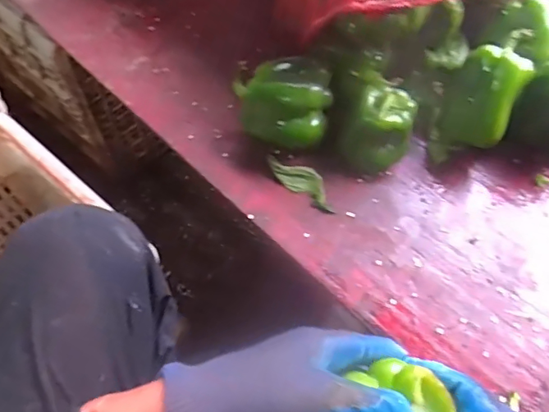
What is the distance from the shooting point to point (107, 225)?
36.3 centimetres

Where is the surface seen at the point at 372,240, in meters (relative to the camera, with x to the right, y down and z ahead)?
(0.098, 0.035, 0.493)

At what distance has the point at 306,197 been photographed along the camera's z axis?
0.52m

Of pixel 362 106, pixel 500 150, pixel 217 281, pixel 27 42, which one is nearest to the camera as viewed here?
pixel 362 106

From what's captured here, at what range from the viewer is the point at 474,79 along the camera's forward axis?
1.608ft

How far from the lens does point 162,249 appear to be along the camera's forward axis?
88.2 centimetres

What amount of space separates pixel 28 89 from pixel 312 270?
0.69 metres

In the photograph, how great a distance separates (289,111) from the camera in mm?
500

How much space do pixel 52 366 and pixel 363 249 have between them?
0.961 feet

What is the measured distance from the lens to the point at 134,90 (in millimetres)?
592

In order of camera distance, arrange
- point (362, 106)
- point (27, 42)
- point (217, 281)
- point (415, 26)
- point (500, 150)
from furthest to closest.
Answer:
point (217, 281) → point (27, 42) → point (500, 150) → point (362, 106) → point (415, 26)

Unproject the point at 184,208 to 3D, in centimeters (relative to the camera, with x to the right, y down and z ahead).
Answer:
(-16.7, 0.4, 91.1)

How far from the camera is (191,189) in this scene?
0.92 m

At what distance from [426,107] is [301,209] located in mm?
199

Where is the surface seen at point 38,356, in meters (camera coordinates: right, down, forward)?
(-0.152, 0.097, 0.317)

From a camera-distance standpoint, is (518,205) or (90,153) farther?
(90,153)

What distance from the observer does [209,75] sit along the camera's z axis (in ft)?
2.00

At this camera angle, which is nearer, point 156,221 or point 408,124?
point 408,124

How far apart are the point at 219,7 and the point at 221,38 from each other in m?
0.06

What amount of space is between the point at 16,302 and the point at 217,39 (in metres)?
0.43

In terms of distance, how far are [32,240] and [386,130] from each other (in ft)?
1.09

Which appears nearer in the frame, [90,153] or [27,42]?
[27,42]

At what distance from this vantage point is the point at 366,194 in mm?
521
